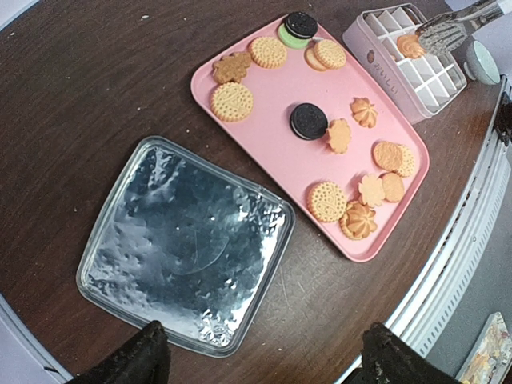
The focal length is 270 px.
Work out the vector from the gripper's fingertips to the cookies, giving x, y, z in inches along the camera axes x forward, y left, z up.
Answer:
(7.4, 1.4, 6.4)
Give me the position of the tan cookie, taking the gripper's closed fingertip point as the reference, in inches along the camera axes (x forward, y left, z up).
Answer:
(8.1, -8.2, 10.7)
